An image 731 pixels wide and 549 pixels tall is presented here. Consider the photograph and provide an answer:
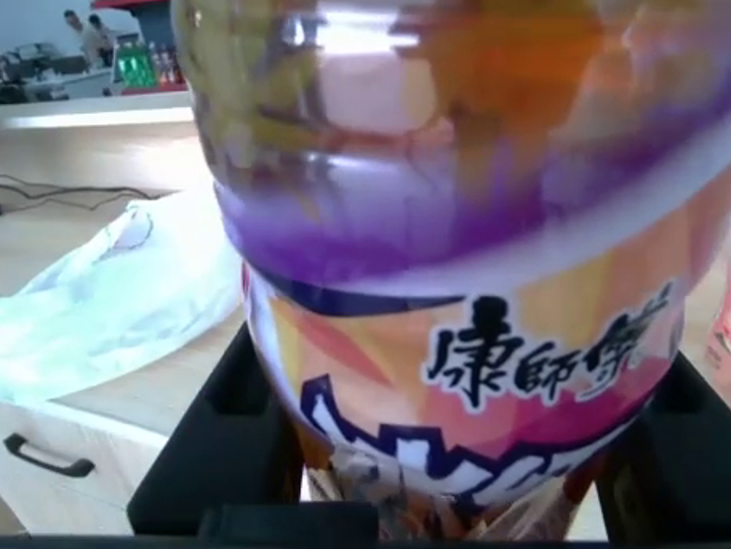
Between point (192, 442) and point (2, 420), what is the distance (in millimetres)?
555

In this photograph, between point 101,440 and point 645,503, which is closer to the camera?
point 645,503

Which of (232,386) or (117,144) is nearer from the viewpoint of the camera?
(232,386)

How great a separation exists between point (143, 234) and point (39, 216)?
43.4 centimetres

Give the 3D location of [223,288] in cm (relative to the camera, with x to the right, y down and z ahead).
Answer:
(-13.6, 1.4, 51.3)

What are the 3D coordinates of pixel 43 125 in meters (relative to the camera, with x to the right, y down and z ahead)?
(-0.562, -0.261, 0.953)

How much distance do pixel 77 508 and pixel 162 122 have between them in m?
0.601

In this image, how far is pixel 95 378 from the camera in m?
0.466

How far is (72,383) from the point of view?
46.6 centimetres

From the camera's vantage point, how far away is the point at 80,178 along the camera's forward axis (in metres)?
1.084

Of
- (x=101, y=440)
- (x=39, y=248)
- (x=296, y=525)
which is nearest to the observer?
(x=296, y=525)

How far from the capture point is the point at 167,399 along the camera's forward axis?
0.446 m

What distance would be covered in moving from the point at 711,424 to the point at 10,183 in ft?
4.599

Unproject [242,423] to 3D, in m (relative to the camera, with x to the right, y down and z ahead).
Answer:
(-0.019, 0.023, 0.081)

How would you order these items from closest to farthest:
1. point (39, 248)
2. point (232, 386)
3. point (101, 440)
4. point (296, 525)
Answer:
point (296, 525)
point (232, 386)
point (101, 440)
point (39, 248)

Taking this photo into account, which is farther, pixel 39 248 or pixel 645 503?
pixel 39 248

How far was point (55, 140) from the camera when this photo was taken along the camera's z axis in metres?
1.048

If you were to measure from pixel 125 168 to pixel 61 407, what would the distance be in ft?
2.166

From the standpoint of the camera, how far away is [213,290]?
0.503 m

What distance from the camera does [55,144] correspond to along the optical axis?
105.4 cm

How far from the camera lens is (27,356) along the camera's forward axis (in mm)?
451

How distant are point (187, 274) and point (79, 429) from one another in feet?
0.501

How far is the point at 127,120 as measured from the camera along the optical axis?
2.819 ft
